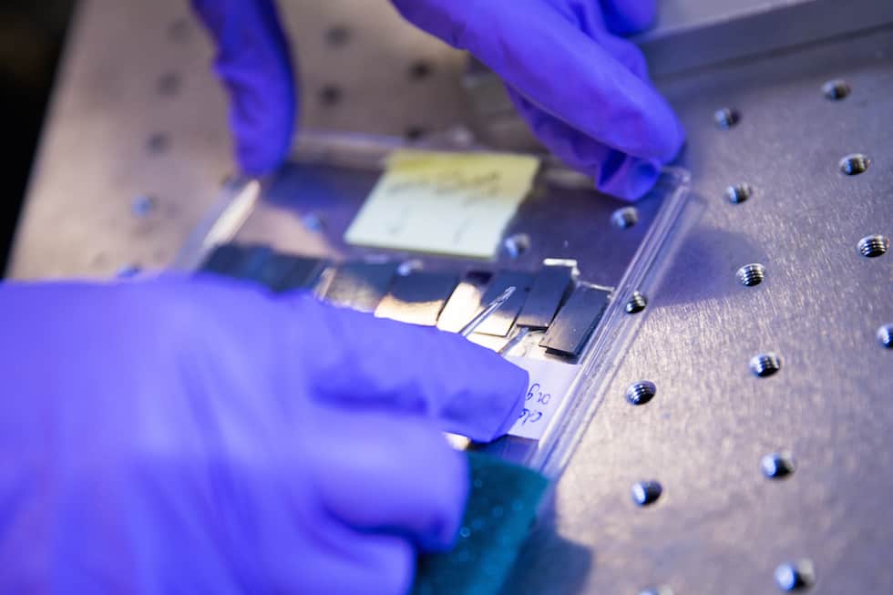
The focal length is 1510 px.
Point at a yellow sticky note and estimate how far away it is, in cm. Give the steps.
Location: (443, 201)
Edge pixels: (344, 234), (532, 181)
Size in pixels = √((532 - 344)² + (234 - 181)²) = 195 px
Physical size ≈ 4.5 cm
Distance = focal length · physical size / size in pixels = 1510 · 4.5 / 195 = 34.8 cm
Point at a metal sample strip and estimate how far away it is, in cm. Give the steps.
Location: (417, 297)
Edge pixels: (375, 314), (458, 280)
Size in pixels = √((458 - 375)² + (314 - 280)²) = 90 px
Physical size ≈ 1.9 cm
Distance = focal length · physical size / size in pixels = 1510 · 1.9 / 90 = 31.9 cm
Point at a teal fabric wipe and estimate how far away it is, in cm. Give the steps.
Location: (485, 530)
Edge pixels: (446, 594), (523, 466)
Size in pixels = √((523 - 446)² + (594 - 466)²) = 149 px
Physical size ≈ 2.6 cm
Distance = focal length · physical size / size in pixels = 1510 · 2.6 / 149 = 26.3 cm
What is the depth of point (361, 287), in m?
0.327
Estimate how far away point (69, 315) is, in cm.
24.1
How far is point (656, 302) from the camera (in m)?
0.301
